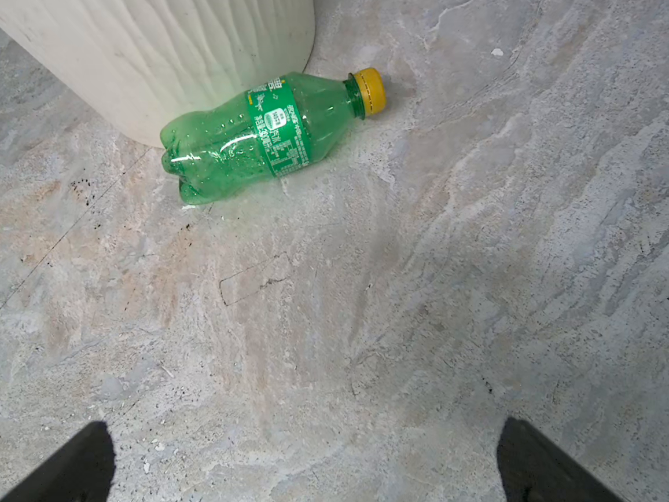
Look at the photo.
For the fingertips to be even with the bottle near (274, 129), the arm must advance 7.5 inches.
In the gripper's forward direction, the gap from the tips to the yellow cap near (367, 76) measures 8.7 inches.
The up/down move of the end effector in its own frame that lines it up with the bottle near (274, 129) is 0.8 inches up.
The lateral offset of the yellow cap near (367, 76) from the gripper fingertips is 1.9 inches right.
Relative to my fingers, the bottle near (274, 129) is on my left.
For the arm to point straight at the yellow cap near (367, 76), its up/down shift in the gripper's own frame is 1.9 inches up.
